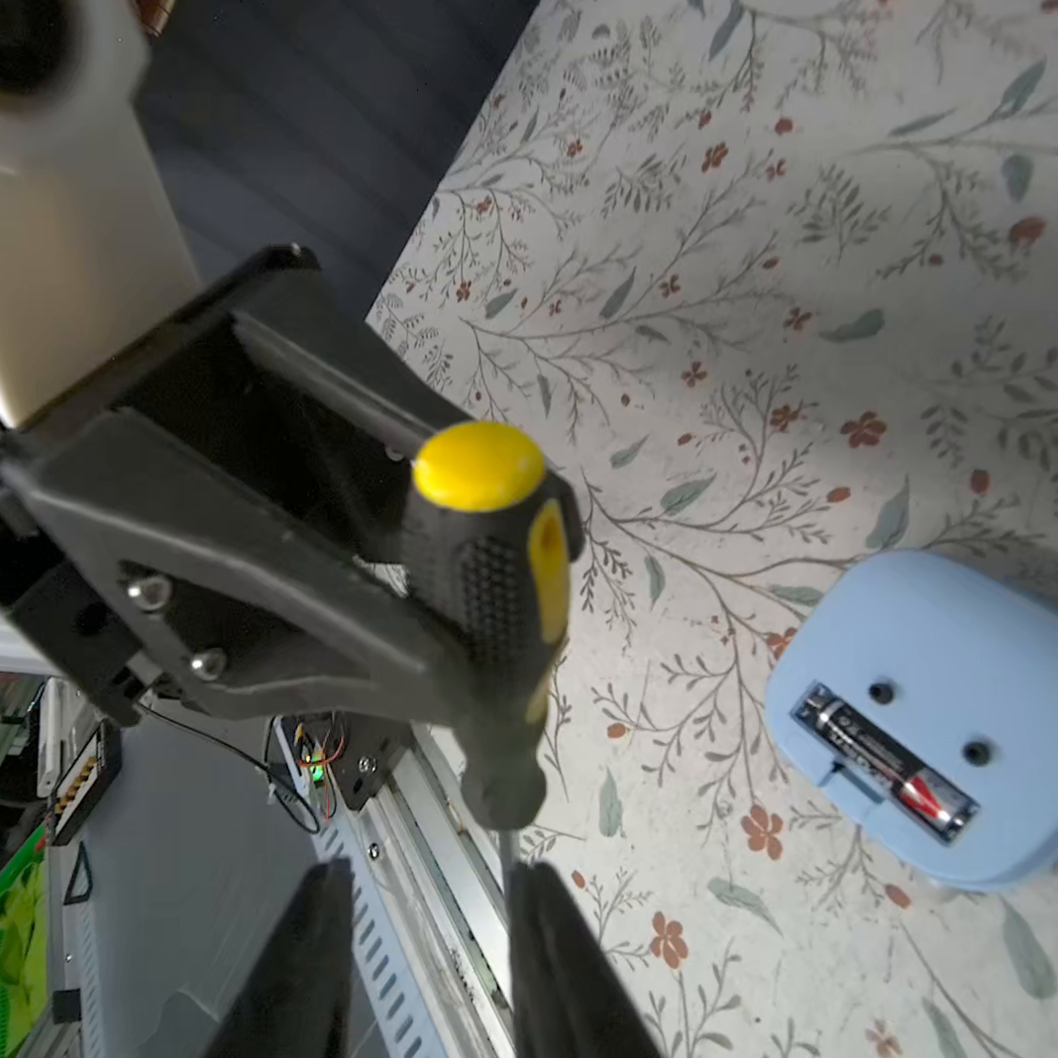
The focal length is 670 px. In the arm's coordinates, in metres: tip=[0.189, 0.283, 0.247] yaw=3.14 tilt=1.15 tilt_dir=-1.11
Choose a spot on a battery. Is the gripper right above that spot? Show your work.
Battery: pixel (923, 791)
Going straight down, the gripper lands at: (897, 901)
Gap right in the picture ≈ 0.025 m
Gap up in the picture ≈ 0.030 m
Picture right, in the arm's axes = (cos(yaw), sin(yaw)) = (cos(3.14), sin(3.14)) = (-1.000, 0.002)
Picture up, in the arm's axes = (-sin(yaw), cos(yaw)) = (-0.002, -1.000)
Move = gap right × picture right + gap up × picture up = 0.025 × (-1.000, 0.002) + 0.030 × (-0.002, -1.000) = (-0.025, -0.030) m
Target = tip + move = (0.189, 0.283) + (-0.025, -0.030) = (0.164, 0.253) m
Distance to move = √((-0.025)² + (-0.030)²) = 0.039 m
Lined up (within 0.02 m)? 0.039 ≥ 0.02, so no
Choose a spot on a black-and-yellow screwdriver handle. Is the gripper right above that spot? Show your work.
Black-and-yellow screwdriver handle: pixel (494, 531)
Going straight down, the gripper lands at: (897, 901)
Gap right in the picture ≈ 0.025 m (measured parallel to the ground, though from here the point appears left of the landing spot)
Gap up in the picture ≈ 0.040 m
Picture right, in the arm's axes = (cos(yaw), sin(yaw)) = (cos(3.14), sin(3.14)) = (-1.000, 0.002)
Picture up, in the arm's axes = (-sin(yaw), cos(yaw)) = (-0.002, -1.000)
Move = gap right × picture right + gap up × picture up = 0.025 × (-1.000, 0.002) + 0.040 × (-0.002, -1.000) = (-0.025, -0.040) m
Target = tip + move = (0.189, 0.283) + (-0.025, -0.040) = (0.164, 0.243) m
Distance to move = √((-0.025)² + (-0.040)²) = 0.047 m
Lined up (within 0.02 m)? 0.047 ≥ 0.02, so no
